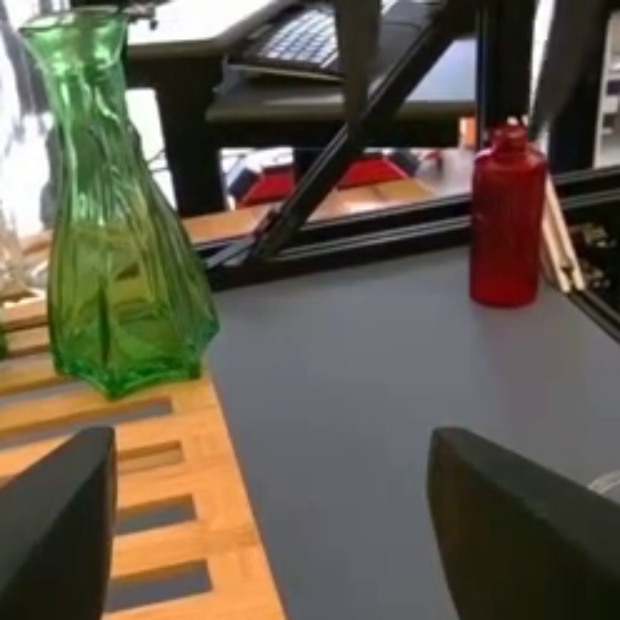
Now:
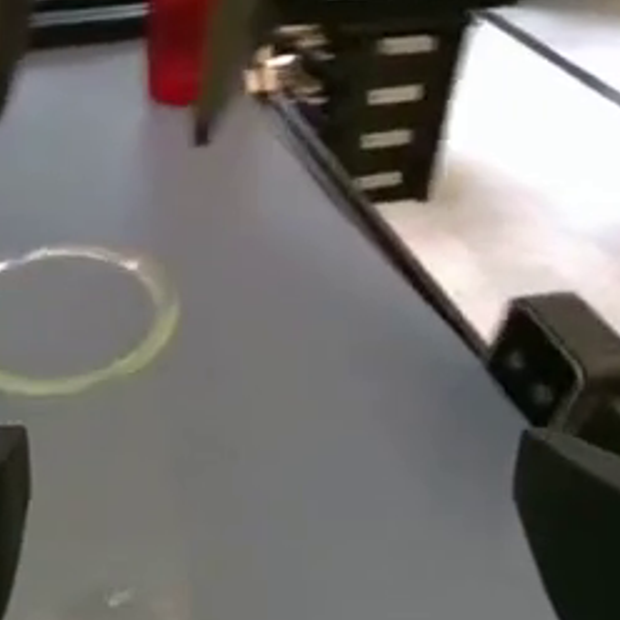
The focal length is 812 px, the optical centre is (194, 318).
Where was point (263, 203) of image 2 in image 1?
[613, 394]
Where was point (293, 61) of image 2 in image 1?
[581, 253]
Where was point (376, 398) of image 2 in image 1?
out of view
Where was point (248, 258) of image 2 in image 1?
[617, 444]
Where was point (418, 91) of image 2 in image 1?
out of view
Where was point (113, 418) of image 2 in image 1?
hidden
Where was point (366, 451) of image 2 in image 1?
out of view
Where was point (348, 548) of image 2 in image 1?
out of view
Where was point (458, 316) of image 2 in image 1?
out of view
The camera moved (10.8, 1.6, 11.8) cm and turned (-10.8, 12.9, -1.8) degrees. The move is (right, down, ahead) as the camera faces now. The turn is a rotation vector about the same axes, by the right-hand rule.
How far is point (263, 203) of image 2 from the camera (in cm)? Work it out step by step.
In image 1: (613, 394)
Lens distortion: small
Corrected for the turn = (613, 394) rotated by (10.8, -12.9, 1.8) degrees = (402, 249)
Disparity in x = 402 - 263 = 139 px
Pixels from centre = 402 - 194 = 208 px
Depth = (focal length * move right - pixels from centre * move ahead) / disparity = (812 * 10.8 - 208 * 11.8) / 139 = (8769.6 - 2454.4) / 139 = 6315.2 / 139 = 45.4 cm
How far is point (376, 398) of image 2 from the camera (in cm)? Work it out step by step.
In image 1: out of view, so can't triangulate
Depth ~ 33.5 cm
